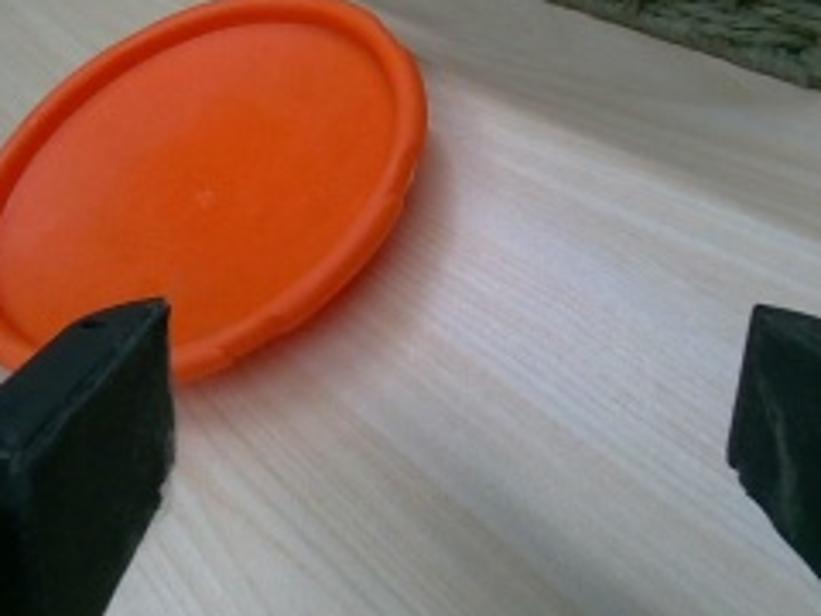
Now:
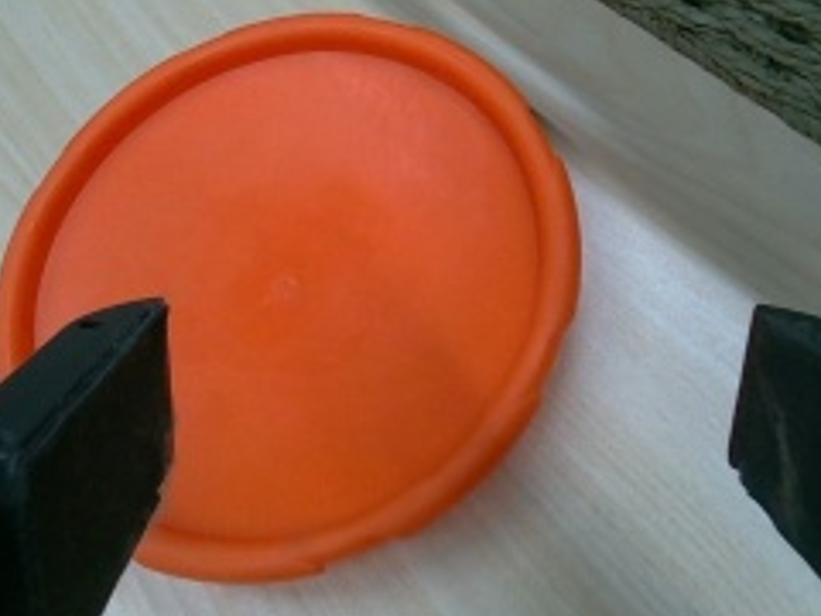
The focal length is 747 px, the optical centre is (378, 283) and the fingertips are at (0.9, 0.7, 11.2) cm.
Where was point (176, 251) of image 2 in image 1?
[114, 194]
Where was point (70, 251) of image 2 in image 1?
[20, 212]
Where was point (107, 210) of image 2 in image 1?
[52, 170]
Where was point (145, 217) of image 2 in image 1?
[85, 172]
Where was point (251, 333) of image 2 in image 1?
[177, 235]
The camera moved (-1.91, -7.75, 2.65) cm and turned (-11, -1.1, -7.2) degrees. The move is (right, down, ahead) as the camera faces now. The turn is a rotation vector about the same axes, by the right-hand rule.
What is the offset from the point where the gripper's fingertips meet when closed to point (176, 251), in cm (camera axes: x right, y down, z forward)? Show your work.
In image 1: (114, 194)
Lens distortion: small
Without the rotation = (114, 194) rotated by (11, 1.1, 7.2) degrees = (141, 11)
Disparity in y = 11 − 251 = -240 px
Pixels from centre = 11 − 283 = -272 px
Depth = (focal length × move down − pixels from centre × move ahead) / disparity = (747 × (-7.75) − (-272) × 2.65) / (-240) = (-5789.25 − (-720.8)) / (-240) = -5068.45 / (-240) = 21.1 cm
Right of the camera = (x − centre x) × depth / focal length = (176 − 378) × 21.1 / 747 = -5.7 cm
Down from the camera = (y − centre y) × depth / focal length = (251 − 283) × 21.1 / 747 = -0.9 cm
Offset = (right, down, depth) − fingertips = (-5.7, -0.9, 21.1) − (0.9, 0.7, 11.2) = (-6.6, -1.6, 9.9) cm
Is that point where the fingertips would close? no
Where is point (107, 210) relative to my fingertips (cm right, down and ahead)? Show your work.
In image 1: (52, 170)
Lens distortion: small
Without the rotation = (52, 170) rotated by (11, 1.1, 7.2) degrees = (78, -23)
Disparity in y = -23 − 210 = -233 px
Pixels from centre = -23 − 283 = -306 px
Depth = (focal length × move down − pixels from centre × move ahead) / disparity = (747 × (-7.75) − (-306) × 2.65) / (-233) = (-5789.25 − (-810.9)) / (-233) = -4978.35 / (-233) = 21.4 cm
Right of the camera = (x − centre x) × depth / focal length = (107 − 378) × 21.4 / 747 = -7.8 cm
Down from the camera = (y − centre y) × depth / focal length = (210 − 283) × 21.4 / 747 = -2.1 cm
Offset = (right, down, depth) − fingertips = (-7.8, -2.1, 21.4) − (0.9, 0.7, 11.2) = (-8.7, -2.8, 10.2) cm
Is that point where the fingertips would close? no
